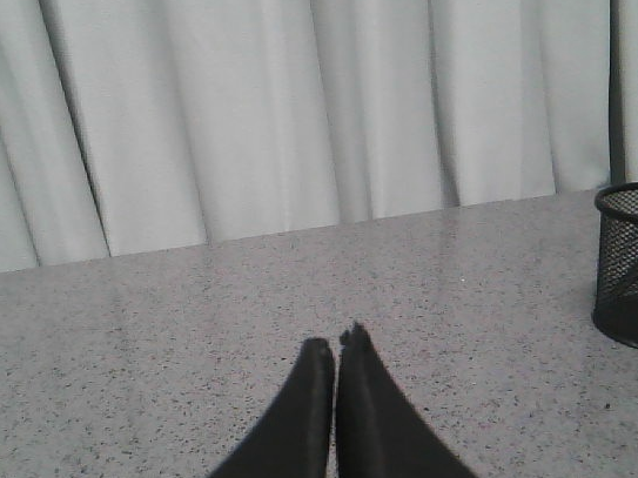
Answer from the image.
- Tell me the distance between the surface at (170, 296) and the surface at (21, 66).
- 0.253 m
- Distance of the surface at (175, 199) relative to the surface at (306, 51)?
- 0.214 m
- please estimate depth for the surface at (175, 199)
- 0.641 m
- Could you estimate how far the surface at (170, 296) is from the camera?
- 0.548 m
